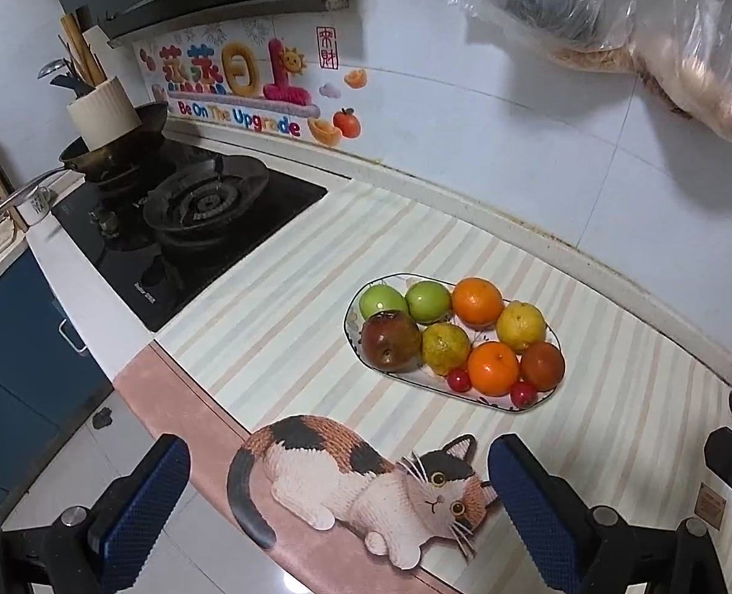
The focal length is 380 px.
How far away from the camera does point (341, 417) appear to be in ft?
1.315

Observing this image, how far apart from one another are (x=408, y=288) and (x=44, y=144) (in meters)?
1.089

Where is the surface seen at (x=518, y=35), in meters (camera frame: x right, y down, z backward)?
(0.177, -0.300, -0.322)

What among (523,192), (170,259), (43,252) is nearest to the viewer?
(523,192)

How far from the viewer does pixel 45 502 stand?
34.81 inches

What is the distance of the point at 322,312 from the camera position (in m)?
0.496

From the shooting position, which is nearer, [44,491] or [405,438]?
[405,438]

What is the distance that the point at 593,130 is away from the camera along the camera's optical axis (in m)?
0.381

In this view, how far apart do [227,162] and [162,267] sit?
0.879ft

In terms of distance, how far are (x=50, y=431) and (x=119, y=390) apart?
1074mm

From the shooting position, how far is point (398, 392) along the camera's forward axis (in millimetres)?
420

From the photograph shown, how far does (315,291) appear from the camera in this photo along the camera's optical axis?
0.520 metres

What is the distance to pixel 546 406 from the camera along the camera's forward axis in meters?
0.401

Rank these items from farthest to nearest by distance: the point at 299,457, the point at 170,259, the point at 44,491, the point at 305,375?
1. the point at 44,491
2. the point at 170,259
3. the point at 305,375
4. the point at 299,457

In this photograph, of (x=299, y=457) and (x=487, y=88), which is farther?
(x=487, y=88)

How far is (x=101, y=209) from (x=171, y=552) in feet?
3.358

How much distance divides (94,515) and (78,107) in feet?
3.063

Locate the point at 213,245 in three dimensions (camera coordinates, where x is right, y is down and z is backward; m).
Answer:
(-0.252, -0.089, -0.584)

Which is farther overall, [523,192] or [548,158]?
[523,192]

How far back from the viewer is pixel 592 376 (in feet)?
1.388

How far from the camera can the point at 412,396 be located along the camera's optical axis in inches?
16.39

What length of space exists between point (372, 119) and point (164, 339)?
0.484 meters

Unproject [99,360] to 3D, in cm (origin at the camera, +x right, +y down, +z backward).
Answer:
(-39.4, 8.7, -44.8)
